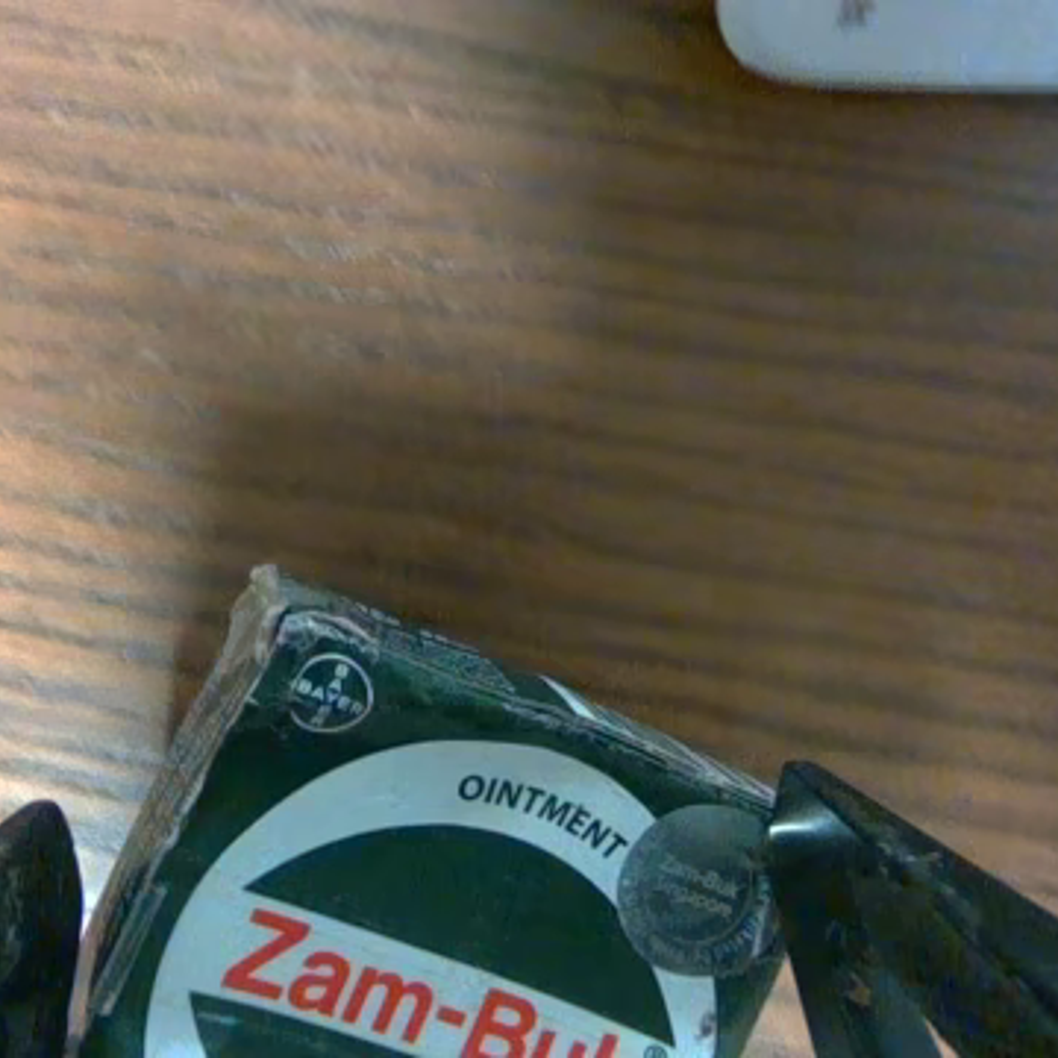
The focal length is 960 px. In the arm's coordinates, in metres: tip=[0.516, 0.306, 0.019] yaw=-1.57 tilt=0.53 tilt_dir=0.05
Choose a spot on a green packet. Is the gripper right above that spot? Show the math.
Green packet: pixel (439, 868)
Going straight down, the gripper lands at: (397, 875)
Gap right in the picture ≈ 0.004 m
Gap up in the picture ≈ 0.004 m
Picture right, in the arm's axes = (cos(yaw), sin(yaw)) = (cos(-1.57), sin(-1.57)) = (0.001, -1.000)
Picture up, in the arm's axes = (-sin(yaw), cos(yaw)) = (1.000, 0.001)
Move = gap right · picture right + gap up · picture up = 0.004 · (0.001, -1.000) + 0.004 · (1.000, 0.001) = (0.004, -0.004) m
Goal = tip + move = (0.516, 0.306) + (0.004, -0.004) = (0.520, 0.302) m
Length of the move = √(0.004² + (-0.004)²) = 0.006 m
Lined up (within 0.02 m)? 0.006 < 0.02, so yes
